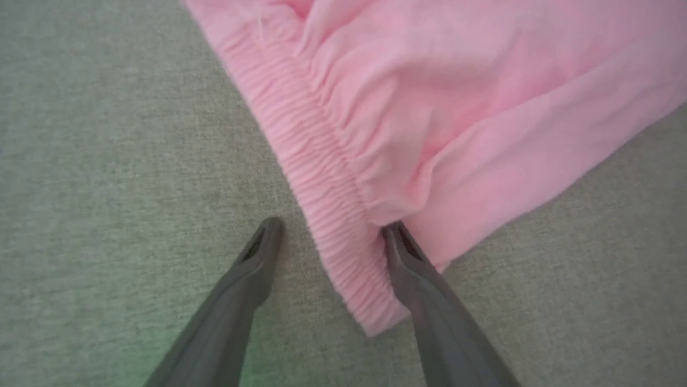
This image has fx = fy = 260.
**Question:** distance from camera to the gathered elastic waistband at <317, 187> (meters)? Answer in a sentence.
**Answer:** The gathered elastic waistband at <317, 187> has a depth from the camera of 0.100 meters.

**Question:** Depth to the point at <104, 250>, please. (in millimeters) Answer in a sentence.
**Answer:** Along the camera's viewing axis, the point at <104, 250> is 85 millimeters out.

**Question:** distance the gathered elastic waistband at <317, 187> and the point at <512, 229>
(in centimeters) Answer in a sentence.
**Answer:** As the crow flies, the gathered elastic waistband at <317, 187> to the point at <512, 229> is 8.4 centimeters.

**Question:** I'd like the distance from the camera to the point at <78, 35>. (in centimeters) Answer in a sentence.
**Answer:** In camera coordinates, the point at <78, 35> has a depth of 11.7 centimeters.

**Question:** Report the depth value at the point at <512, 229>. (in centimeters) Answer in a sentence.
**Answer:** The estimated depth of the point at <512, 229> from the camera is 11.1 centimeters.

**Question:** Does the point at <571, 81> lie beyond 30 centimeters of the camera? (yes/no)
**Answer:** No.

